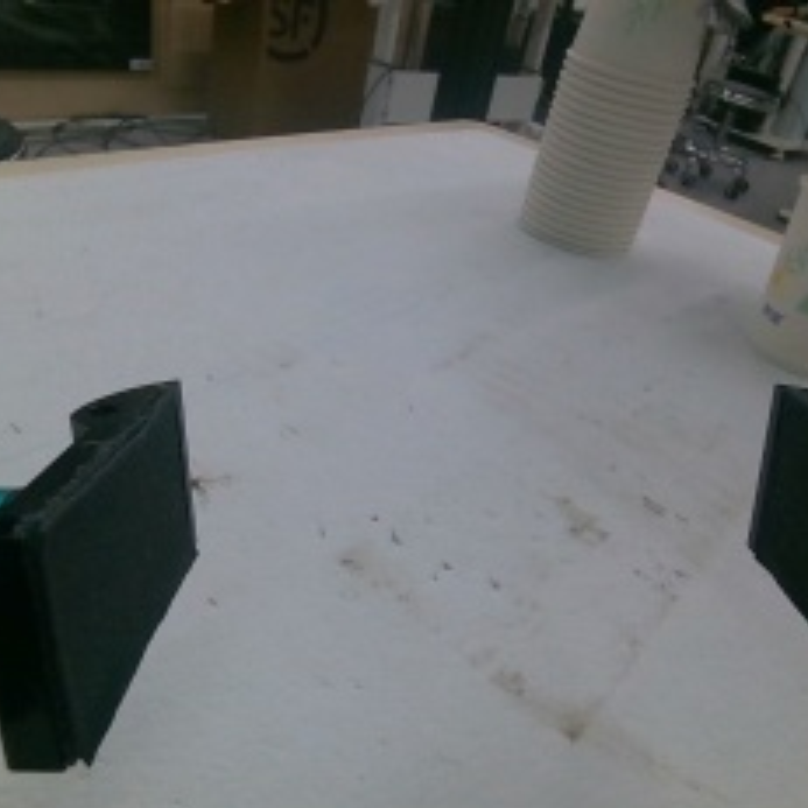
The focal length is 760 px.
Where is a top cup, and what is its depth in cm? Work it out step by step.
Position in the image: (638, 36)
Edge pixels: (575, 40), (701, 40)
Apparent size = 701 - 575 = 126 px
Real size ≈ 6.4 cm
Distance = focal length × real size / apparent size = 760 × 6.4 / 126 = 38.6 cm
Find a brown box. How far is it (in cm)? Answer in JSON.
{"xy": [288, 57], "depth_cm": 243.2}
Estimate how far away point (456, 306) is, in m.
0.353
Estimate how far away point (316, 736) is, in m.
0.160
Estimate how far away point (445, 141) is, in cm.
60.9
